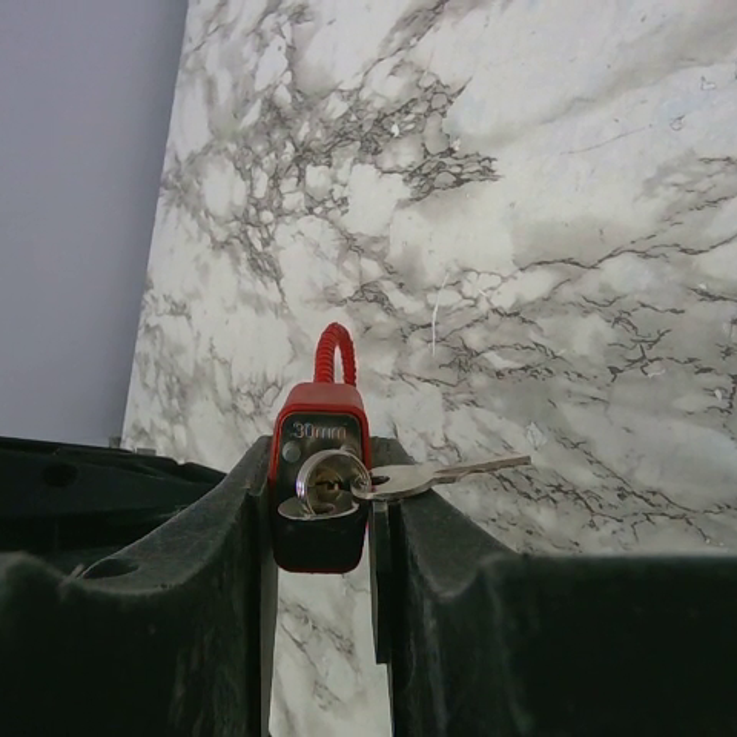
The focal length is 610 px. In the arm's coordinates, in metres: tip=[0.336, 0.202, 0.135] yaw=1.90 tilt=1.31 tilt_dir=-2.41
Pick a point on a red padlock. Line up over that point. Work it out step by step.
Red padlock: at (321, 492)
Where the gripper would land: (609, 459)
Error right in the picture ≈ 0.026 m, ignoring height (the point only appears left of the landing spot because of the viewpoint)
Error up in the picture ≈ -0.012 m
Picture right, in the arm's axes = (cos(yaw), sin(yaw)) = (cos(1.90), sin(1.90)) = (-0.323, 0.946)
Picture up, in the arm's axes = (-sin(yaw), cos(yaw)) = (-0.946, -0.323)
Move = error right × picture right + error up × picture up = 0.026 × (-0.323, 0.946) + (-0.012) × (-0.946, -0.323) = (0.003, 0.028) m
Target = tip + move = (0.336, 0.202) + (0.003, 0.028) = (0.339, 0.230) m
Distance to move = √(0.003² + 0.028²) = 0.028 m
Lined up already (within 0.02 m)? 0.028 ≥ 0.02, so no
